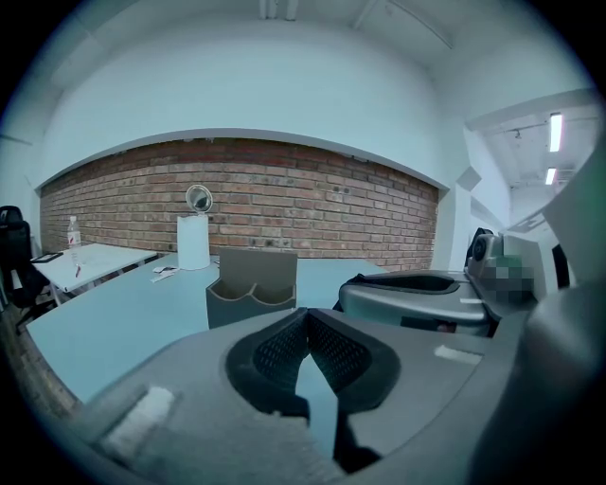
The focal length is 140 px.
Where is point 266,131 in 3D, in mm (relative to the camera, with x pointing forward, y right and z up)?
(574, -181, 527)

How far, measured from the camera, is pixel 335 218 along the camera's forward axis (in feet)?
2.739

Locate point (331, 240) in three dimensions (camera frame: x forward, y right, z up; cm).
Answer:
(84.6, 16.4, 0.5)

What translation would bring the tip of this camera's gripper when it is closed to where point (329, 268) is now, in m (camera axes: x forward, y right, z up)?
(0.565, 0.110, -0.080)

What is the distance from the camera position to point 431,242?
1083 mm

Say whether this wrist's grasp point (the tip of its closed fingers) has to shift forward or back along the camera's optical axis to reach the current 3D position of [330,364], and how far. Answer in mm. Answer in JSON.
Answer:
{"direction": "back", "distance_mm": 38}

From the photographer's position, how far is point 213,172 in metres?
0.653

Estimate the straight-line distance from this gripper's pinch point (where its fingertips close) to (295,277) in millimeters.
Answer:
158

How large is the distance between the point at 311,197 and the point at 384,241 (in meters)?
0.604

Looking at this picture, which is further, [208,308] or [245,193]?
[245,193]

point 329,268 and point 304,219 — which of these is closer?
point 329,268

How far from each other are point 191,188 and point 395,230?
4.109ft

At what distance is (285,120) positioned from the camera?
1.896 ft

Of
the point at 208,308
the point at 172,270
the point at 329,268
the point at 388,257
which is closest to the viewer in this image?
the point at 208,308

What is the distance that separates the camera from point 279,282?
0.861 ft

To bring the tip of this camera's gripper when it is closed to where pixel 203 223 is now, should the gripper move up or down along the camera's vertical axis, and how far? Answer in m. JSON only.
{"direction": "up", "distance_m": 0.127}

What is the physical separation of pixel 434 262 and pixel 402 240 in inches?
21.18

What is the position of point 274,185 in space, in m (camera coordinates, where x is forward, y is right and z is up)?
(0.736, -0.164, 0.303)

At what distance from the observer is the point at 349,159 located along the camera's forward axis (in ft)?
2.651

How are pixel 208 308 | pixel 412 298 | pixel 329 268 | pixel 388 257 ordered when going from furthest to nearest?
pixel 388 257
pixel 329 268
pixel 208 308
pixel 412 298

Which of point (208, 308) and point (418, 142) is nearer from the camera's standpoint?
point (208, 308)

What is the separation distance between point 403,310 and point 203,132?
930 millimetres

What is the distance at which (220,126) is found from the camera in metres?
0.512

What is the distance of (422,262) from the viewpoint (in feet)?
3.543

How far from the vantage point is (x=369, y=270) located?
680 millimetres

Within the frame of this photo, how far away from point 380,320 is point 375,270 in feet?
2.252

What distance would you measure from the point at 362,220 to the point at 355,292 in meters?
0.866
